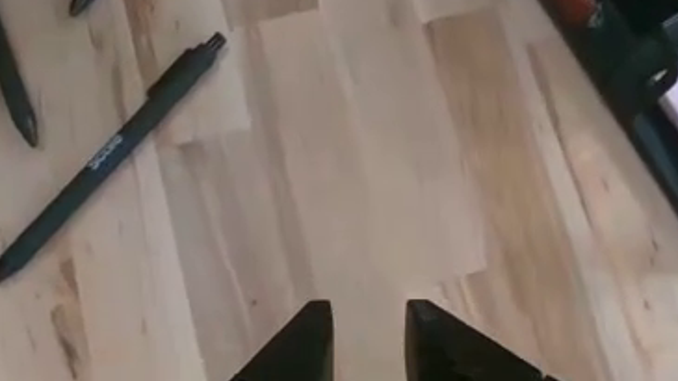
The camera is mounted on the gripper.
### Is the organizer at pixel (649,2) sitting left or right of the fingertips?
That's right.

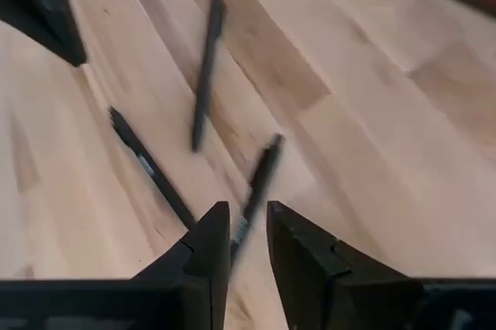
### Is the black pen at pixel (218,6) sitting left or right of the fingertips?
That's left.

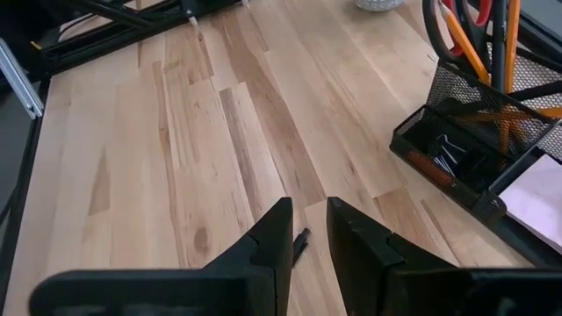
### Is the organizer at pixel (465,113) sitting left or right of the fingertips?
That's right.

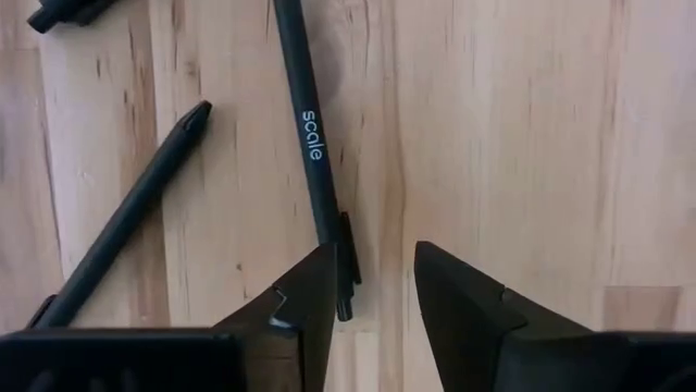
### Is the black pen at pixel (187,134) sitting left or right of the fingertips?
That's left.

